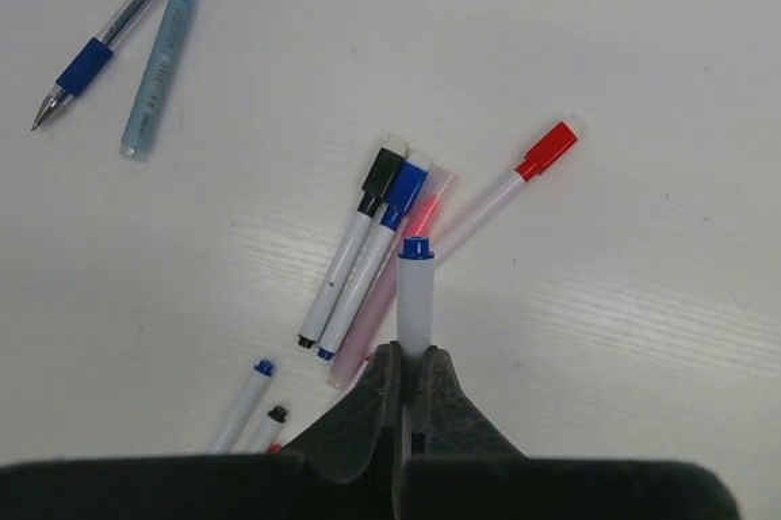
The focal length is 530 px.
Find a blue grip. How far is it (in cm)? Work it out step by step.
Pixel: (91, 60)
Edges: (66, 89), (104, 45)
Size in the image = sqrt((104 - 66)^2 + (89 - 45)^2) = 58 px
Real size: about 2.8 cm
Depth = focal length * real size / size in the image = 530 * 2.8 / 58 = 25.6 cm
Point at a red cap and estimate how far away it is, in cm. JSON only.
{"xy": [563, 136], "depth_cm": 26.2}
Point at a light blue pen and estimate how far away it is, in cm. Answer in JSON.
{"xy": [137, 142], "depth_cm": 25.3}
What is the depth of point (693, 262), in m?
0.271
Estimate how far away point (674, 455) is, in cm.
26.8
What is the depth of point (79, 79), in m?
0.252
